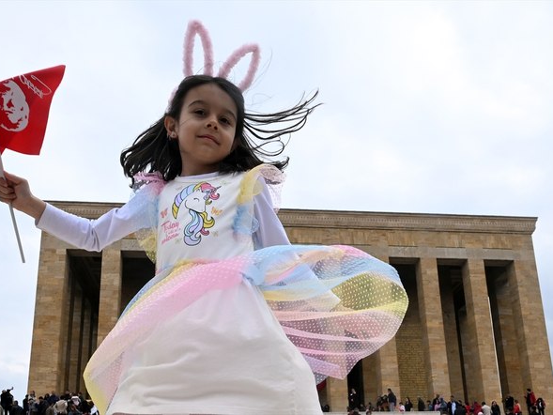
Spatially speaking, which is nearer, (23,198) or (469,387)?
(23,198)

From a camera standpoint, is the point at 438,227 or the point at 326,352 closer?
the point at 326,352

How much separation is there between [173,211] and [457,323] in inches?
1269

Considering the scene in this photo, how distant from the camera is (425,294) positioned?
26577 millimetres

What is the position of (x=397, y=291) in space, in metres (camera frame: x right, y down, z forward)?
(0.50, 0.35, 2.75)

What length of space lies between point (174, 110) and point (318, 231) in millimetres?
23979

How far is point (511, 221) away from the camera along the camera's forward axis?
28.4 metres

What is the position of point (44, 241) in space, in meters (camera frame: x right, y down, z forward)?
(-9.06, 1.34, 25.65)

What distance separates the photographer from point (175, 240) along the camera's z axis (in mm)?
2530

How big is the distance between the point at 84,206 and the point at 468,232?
15849 mm

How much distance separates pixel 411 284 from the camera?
30.5 m

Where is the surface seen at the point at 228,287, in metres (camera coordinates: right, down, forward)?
(-0.16, 0.27, 2.24)

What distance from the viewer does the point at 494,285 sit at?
30014mm

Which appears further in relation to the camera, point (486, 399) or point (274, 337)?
point (486, 399)

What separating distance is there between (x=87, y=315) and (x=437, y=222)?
18.2 m

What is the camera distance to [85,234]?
2729 mm

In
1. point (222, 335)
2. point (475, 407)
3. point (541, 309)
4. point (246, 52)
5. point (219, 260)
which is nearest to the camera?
point (222, 335)

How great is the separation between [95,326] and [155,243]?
34093 millimetres

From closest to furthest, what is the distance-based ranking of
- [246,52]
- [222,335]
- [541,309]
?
[222,335]
[246,52]
[541,309]

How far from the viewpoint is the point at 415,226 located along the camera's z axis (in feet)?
90.6

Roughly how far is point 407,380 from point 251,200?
2674 cm

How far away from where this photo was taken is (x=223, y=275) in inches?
88.8

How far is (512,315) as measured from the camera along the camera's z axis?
28393 millimetres
